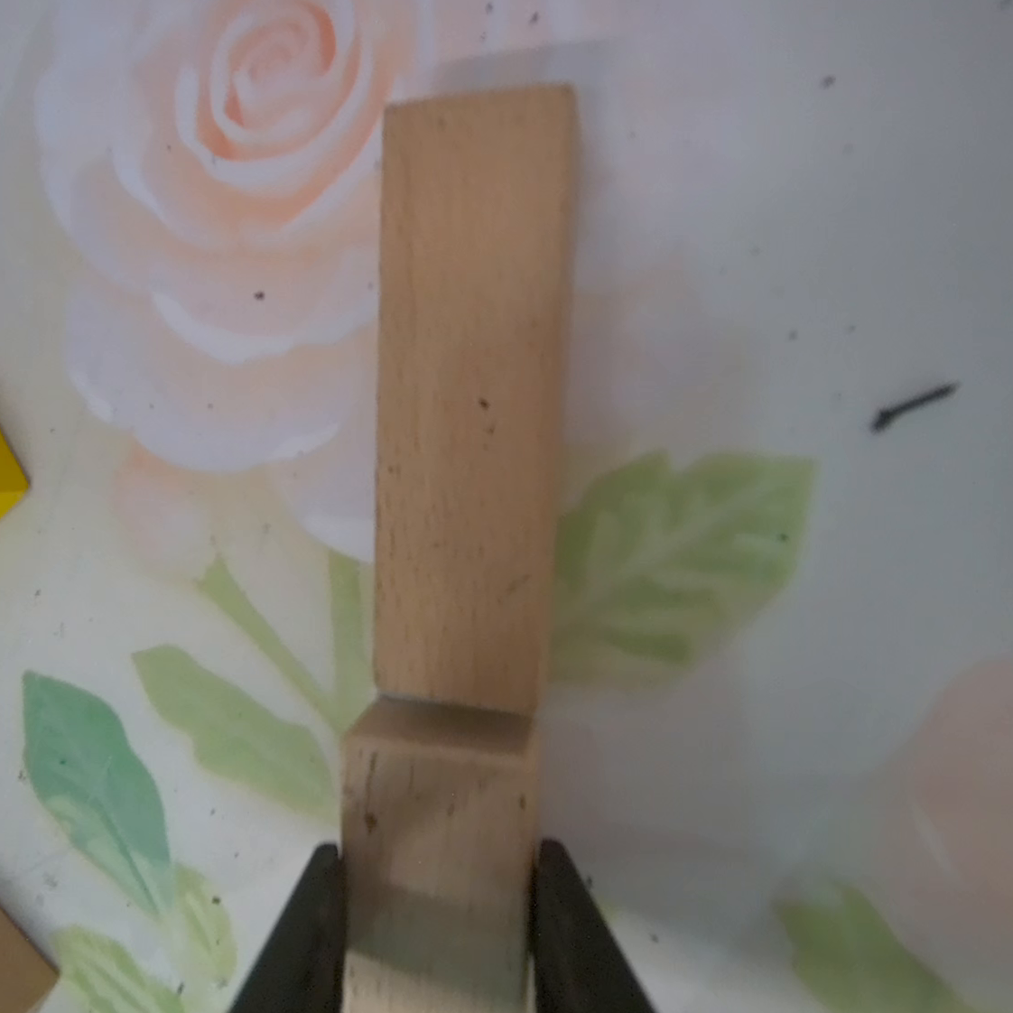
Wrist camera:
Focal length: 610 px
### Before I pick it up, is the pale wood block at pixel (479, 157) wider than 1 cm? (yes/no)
Yes.

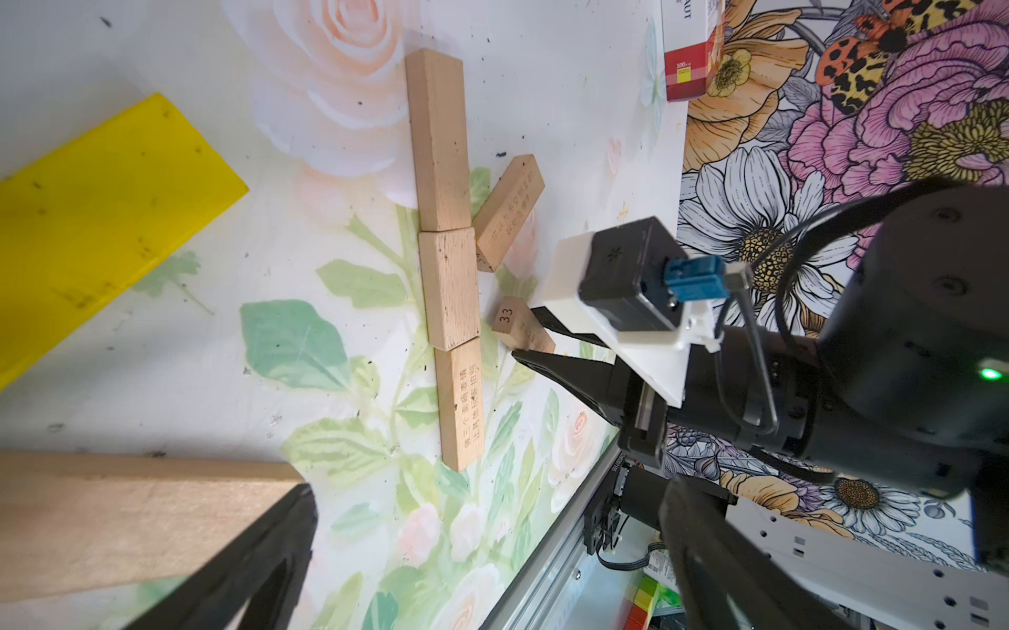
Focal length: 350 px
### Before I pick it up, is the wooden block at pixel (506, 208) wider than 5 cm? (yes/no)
No.

